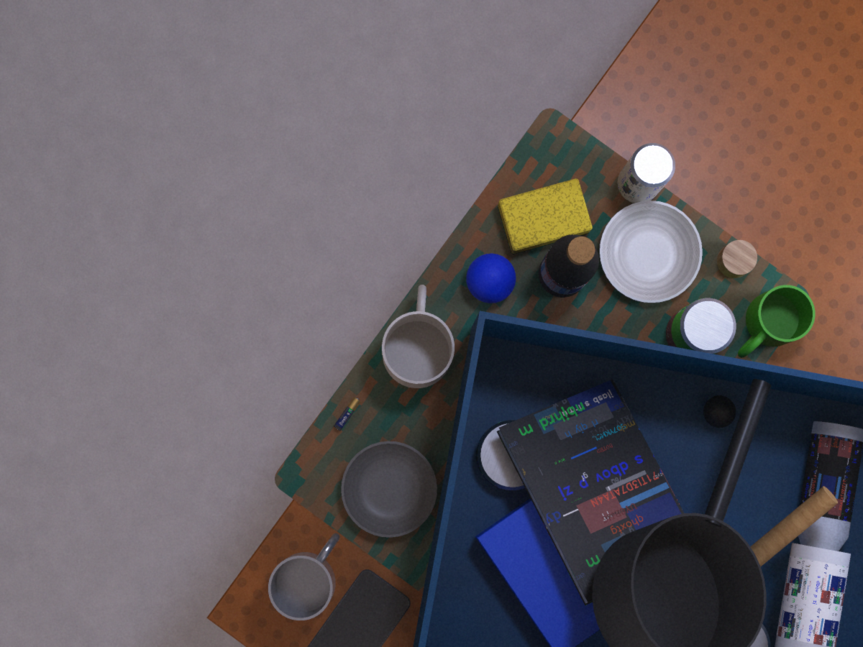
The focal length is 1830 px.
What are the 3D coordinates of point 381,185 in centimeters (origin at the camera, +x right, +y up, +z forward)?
(-8.7, 23.9, 316.7)

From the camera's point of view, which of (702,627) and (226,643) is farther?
(226,643)

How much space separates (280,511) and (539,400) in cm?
97.9

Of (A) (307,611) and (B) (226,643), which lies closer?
(A) (307,611)

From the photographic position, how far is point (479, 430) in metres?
2.24

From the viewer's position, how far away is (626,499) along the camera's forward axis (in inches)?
84.67

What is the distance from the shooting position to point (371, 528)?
221.1cm

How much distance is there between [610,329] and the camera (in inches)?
88.92

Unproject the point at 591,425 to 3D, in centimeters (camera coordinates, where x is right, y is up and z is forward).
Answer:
(19.1, -12.2, 217.8)

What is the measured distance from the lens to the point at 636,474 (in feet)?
7.10

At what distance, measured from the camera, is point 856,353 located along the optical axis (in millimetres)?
2263

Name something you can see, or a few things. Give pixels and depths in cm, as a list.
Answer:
- book (588, 476): 215.3 cm
- bowl (389, 489): 223.2 cm

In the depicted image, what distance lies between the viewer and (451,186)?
3.17m

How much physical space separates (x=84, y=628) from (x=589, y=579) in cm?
126.9

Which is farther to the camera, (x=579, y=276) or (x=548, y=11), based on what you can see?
(x=548, y=11)

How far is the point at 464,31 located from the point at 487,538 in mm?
1273

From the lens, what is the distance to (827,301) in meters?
2.27

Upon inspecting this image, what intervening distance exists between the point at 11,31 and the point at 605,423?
150.5 cm
